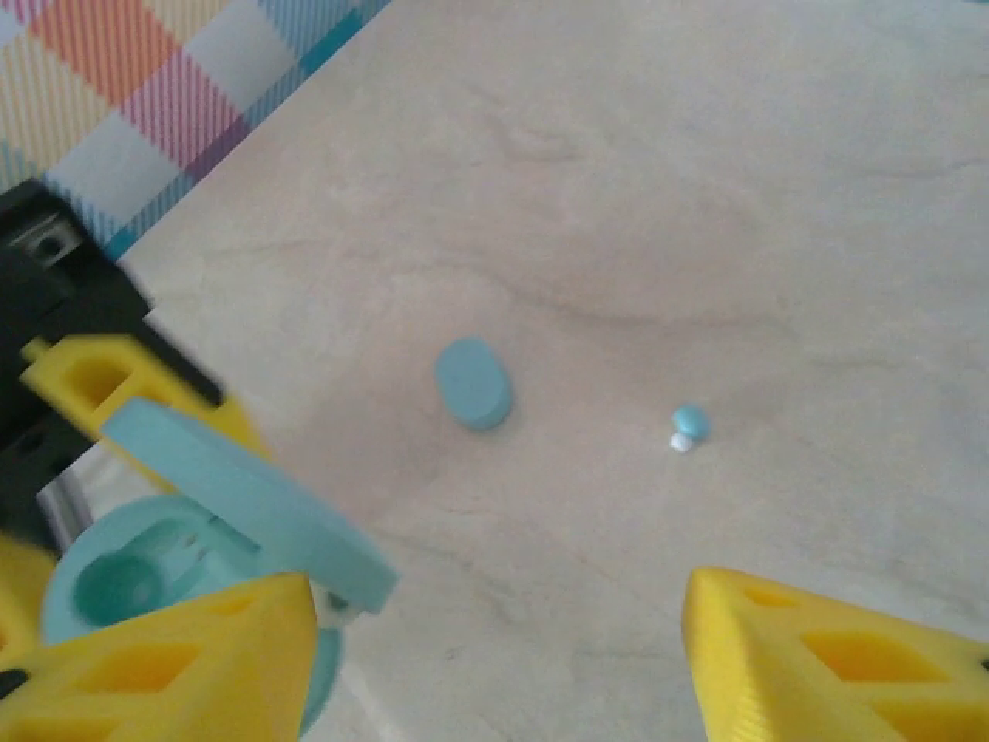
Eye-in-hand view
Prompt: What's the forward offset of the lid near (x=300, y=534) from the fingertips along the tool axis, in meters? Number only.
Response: 0.015

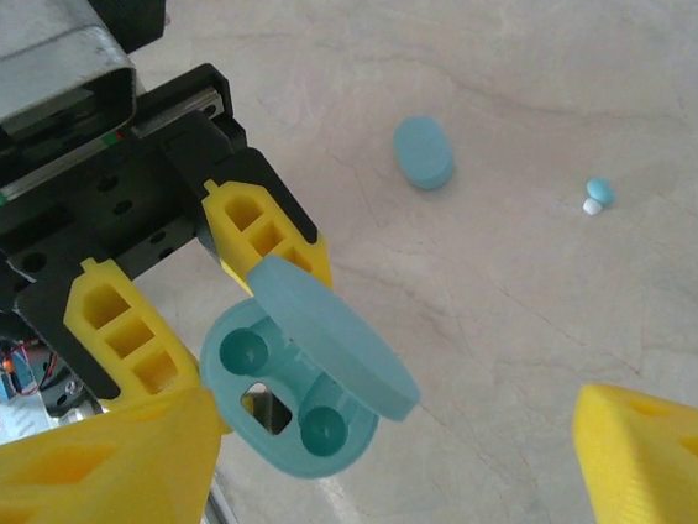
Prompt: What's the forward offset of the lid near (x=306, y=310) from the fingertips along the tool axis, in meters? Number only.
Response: 0.031

